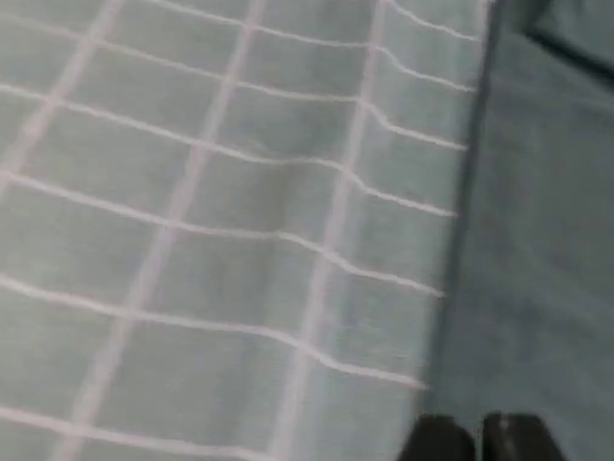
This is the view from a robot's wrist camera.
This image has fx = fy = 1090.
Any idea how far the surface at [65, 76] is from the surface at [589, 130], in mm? Roughly 196 mm in a straight line.
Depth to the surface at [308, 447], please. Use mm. The camera is 281 mm from the surface at [308, 447].
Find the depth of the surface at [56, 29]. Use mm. Its depth is about 403 mm.
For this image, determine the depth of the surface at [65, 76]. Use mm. Roughly 382 mm.
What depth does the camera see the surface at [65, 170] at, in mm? That's 344 mm.
